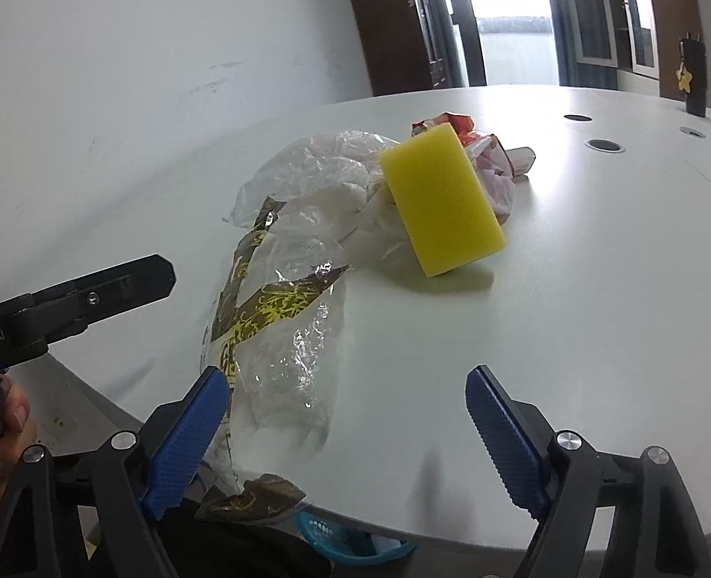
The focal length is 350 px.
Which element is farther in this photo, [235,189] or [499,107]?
[499,107]

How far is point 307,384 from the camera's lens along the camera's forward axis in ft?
0.546

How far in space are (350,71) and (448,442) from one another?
2258 millimetres

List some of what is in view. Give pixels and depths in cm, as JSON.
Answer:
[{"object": "blue bin", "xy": [349, 542], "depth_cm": 62.5}]

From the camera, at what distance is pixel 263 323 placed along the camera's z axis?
0.531ft

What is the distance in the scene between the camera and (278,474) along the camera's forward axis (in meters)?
0.143

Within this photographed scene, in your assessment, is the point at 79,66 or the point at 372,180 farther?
the point at 79,66

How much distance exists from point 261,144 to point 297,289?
72.6cm

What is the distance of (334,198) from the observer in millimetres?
237

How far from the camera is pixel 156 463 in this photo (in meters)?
0.067

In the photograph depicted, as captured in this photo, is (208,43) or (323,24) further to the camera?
(323,24)

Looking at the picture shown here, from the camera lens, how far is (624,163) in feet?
1.074

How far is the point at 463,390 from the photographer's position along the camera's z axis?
0.527ft

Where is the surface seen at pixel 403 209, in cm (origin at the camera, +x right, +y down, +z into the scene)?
(3.0, -5.0, 21.7)

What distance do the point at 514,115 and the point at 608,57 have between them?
8.710ft

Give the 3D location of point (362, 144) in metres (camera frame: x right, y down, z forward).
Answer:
(0.006, -0.113, 0.261)

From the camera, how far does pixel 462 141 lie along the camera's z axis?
0.904ft

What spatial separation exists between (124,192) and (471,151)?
36.31 inches
